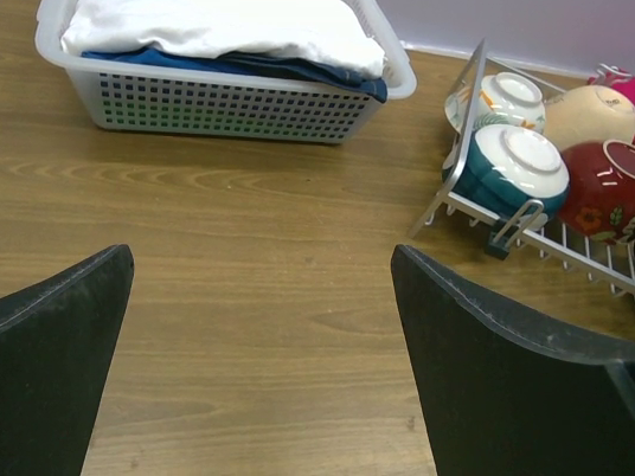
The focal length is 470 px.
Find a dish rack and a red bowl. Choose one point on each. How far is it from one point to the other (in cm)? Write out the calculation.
Dish rack: pixel (604, 269), depth: about 39.9 cm
Red bowl: pixel (610, 205), depth: about 43.7 cm
Offset across the image: about 6.4 cm
Depth offset = 43.7 - 39.9 = 3.8 cm
Total distance = sqrt(offset across the image^2 + depth offset^2) = sqrt(6.4^2 + 3.8^2) = 7.4 cm
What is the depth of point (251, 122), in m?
0.47
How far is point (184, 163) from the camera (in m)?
0.46
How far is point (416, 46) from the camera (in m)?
0.75
